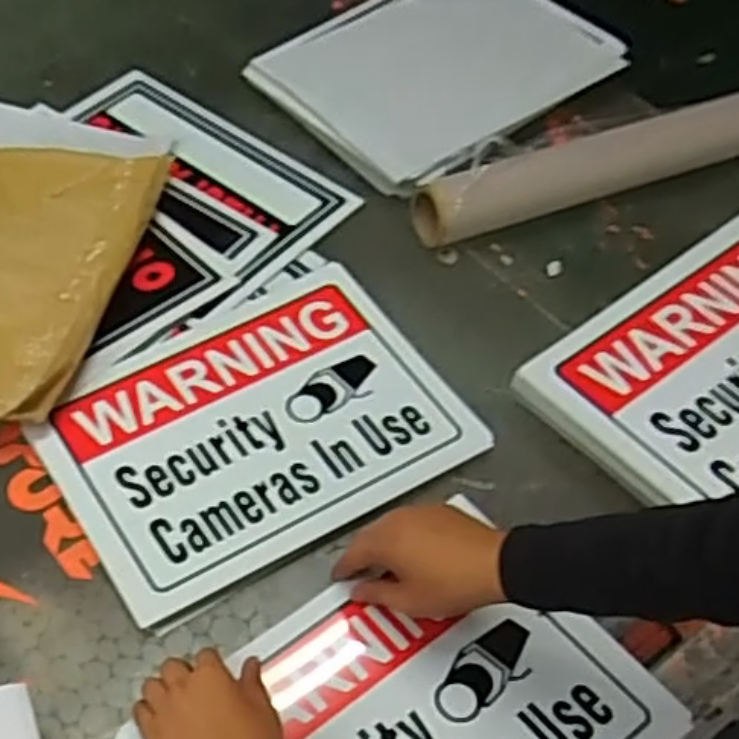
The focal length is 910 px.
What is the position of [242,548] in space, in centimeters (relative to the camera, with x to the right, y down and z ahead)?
(-10.7, 15.1, 74.8)

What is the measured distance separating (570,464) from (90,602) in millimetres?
448

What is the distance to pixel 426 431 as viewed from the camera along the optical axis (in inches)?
33.58

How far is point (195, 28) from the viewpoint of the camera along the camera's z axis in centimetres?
127.8

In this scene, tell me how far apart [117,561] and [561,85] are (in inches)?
32.03

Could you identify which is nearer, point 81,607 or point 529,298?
point 81,607

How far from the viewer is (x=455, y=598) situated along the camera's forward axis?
25.13 inches

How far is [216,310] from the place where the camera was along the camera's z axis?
92.6 cm

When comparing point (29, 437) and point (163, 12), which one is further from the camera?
point (163, 12)

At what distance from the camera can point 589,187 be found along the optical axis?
3.541ft

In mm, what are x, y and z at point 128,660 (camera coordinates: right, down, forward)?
(-191, 232, 683)

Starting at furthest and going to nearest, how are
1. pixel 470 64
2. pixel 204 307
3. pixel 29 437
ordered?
1. pixel 470 64
2. pixel 204 307
3. pixel 29 437

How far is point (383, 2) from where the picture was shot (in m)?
1.26

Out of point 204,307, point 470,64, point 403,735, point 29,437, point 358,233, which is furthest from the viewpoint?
point 470,64

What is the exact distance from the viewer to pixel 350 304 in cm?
94.3

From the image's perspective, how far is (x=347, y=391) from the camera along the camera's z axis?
34.32 inches

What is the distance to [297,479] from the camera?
801 millimetres

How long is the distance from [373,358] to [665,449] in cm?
27.0

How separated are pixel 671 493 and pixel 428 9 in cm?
70.6

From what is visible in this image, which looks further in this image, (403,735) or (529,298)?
(529,298)

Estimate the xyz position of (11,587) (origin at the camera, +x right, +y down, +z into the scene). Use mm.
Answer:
(-301, 182, 718)

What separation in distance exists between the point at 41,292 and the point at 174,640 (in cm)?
38.1

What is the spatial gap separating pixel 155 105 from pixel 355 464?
0.56 metres
